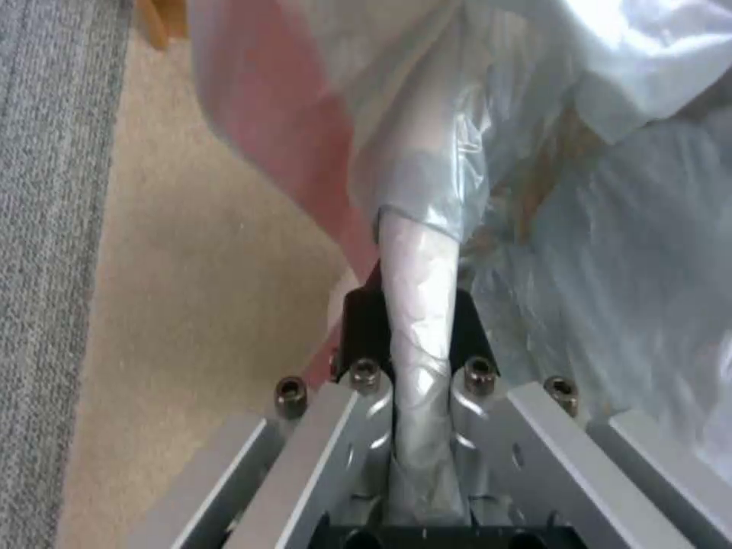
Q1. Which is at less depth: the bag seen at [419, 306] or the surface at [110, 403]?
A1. The bag seen at [419, 306]

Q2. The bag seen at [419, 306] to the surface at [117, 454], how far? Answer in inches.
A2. 14.3 in

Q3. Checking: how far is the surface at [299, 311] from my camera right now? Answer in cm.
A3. 40.1 cm

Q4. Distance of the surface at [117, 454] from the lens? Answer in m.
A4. 0.341 m

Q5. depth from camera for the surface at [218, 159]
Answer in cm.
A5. 41.8 cm

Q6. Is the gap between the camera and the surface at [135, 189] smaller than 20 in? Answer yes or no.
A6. Yes

